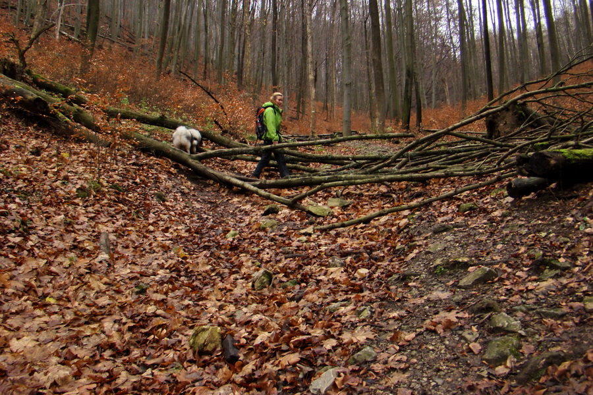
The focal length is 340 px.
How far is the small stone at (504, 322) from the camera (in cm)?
254.7
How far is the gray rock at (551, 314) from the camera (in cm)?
245.8
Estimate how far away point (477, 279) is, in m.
3.22
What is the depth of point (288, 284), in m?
4.34
